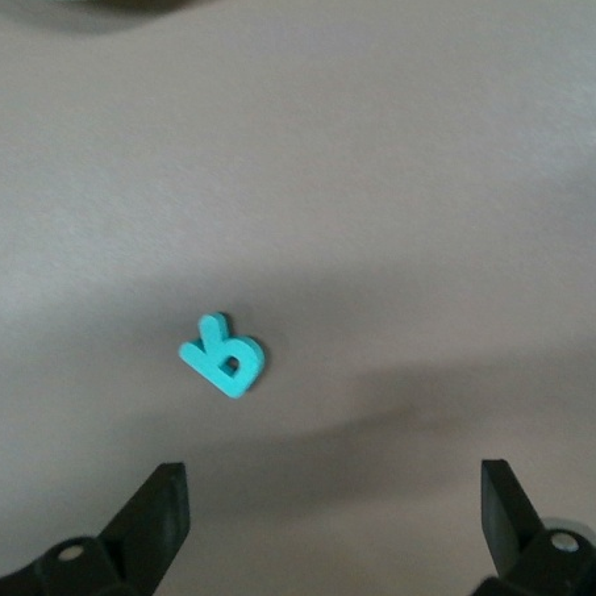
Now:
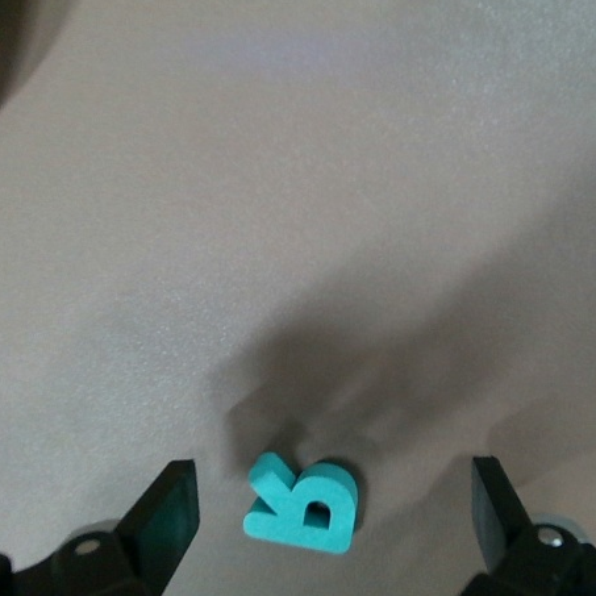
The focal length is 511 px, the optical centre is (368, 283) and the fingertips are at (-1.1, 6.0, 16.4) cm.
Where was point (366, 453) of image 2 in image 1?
[279, 345]
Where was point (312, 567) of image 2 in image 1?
[209, 398]
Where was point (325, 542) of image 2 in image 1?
[225, 385]
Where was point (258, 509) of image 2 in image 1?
[195, 343]
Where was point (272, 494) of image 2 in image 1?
[209, 339]
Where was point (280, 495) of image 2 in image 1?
[214, 342]
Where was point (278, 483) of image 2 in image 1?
[216, 334]
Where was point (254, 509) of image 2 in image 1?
[192, 342]
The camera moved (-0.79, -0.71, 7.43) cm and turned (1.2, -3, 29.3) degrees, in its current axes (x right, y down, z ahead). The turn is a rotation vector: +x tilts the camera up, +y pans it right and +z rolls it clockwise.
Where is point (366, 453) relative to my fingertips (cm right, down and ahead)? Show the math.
Match in image 1: (279, 345)
Lens distortion: small
Corrected for the turn = (279, 345) rotated by (-1.2, 3, -29.3) degrees = (349, 384)
Parallax in y = 384 - 453 = -69 px
Pixels from centre = 384 - 283 = 101 px
Depth = (focal length * move down - pixels from centre * move ahead) / parallax = (511 * (-0.71) - 101 * 7.43) / (-69) = (-362.81 - 750.43) / (-69) = -1113.24 / (-69) = 16.1 cm
Right of the camera = (x - centre x) * depth / focal length = (366 - 368) * 16.1 / 511 = -0.1 cm
Down from the camera = (y - centre y) * depth / focal length = (453 - 283) * 16.1 / 511 = 5.4 cm
From the fingertips = (right, down, depth) - fingertips = (-0.1, 5.4, 16.1) - (-1.1, 6.0, 16.4) = (1.0, -0.6, -0.3) cm
If I closed now, would that point be between the fingertips? yes
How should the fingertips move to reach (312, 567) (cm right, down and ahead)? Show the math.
Match in image 1: (209, 398)
Lens distortion: small
Corrected for the turn = (209, 398) rotated by (-1.2, 3, -29.3) degrees = (314, 464)
Parallax in y = 464 - 567 = -103 px
Pixels from centre = 464 - 283 = 181 px
Depth = (focal length * move down - pixels from centre * move ahead) / parallax = (511 * (-0.71) - 181 * 7.43) / (-103) = (-362.81 - 1344.83) / (-103) = -1707.64 / (-103) = 16.6 cm
Right of the camera = (x - centre x) * depth / focal length = (312 - 368) * 16.6 / 511 = -1.8 cm
Down from the camera = (y - centre y) * depth / focal length = (567 - 283) * 16.6 / 511 = 9.2 cm
From the fingertips = (right, down, depth) - fingertips = (-1.8, 9.2, 16.6) - (-1.1, 6.0, 16.4) = (-0.7, 3.2, 0.2) cm
If I closed now, would that point be between the fingertips? no
